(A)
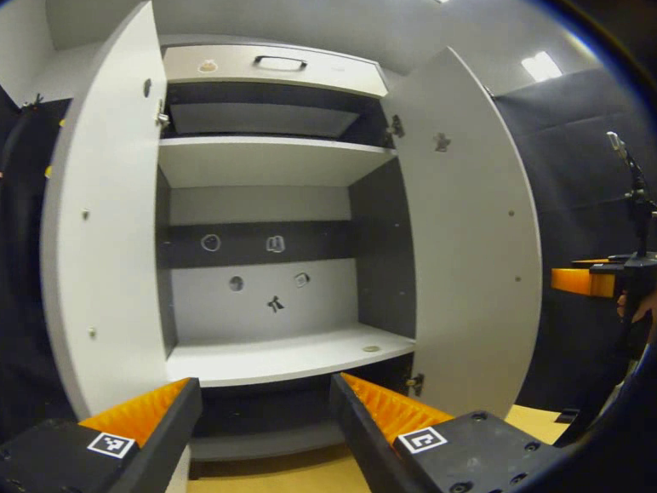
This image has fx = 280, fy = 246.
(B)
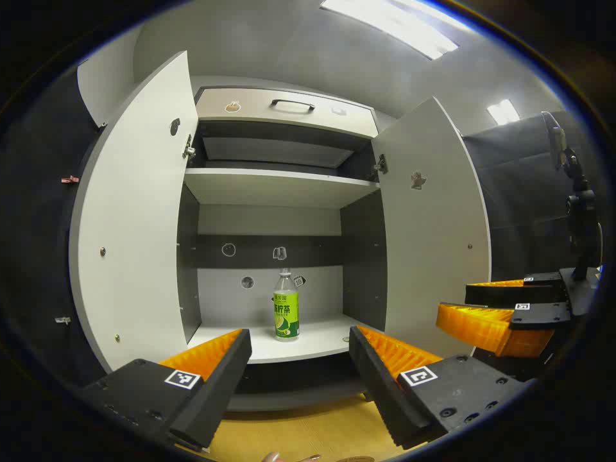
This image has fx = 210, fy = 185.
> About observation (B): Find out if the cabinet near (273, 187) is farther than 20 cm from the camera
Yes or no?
yes
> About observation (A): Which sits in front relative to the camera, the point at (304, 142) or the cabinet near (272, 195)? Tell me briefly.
Going with the point at (304, 142).
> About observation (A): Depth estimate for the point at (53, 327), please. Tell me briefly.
Close to 9.0 cm.
